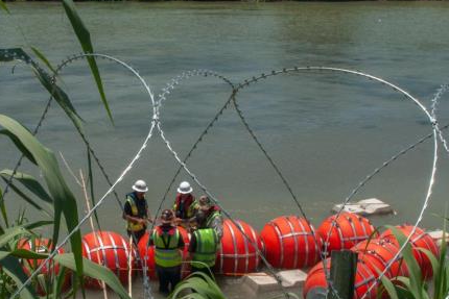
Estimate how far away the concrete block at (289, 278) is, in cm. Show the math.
Edge pixels: (277, 276), (306, 273)
Actual size: about 30.4 cm
Apparent size = sqrt((306 - 277)^2 + (276 - 273)^2) = 29 px
Focal length: about 850 px
Distance = focal length * actual size / apparent size = 850 * 30.4 / 29 = 891.0 cm
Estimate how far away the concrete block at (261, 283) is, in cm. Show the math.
Edge pixels: (243, 284), (277, 280)
Actual size: about 33.9 cm
Apparent size = sqrt((277 - 243)^2 + (284 - 280)^2) = 34 px
Distance = focal length * actual size / apparent size = 850 * 33.9 / 34 = 847.5 cm
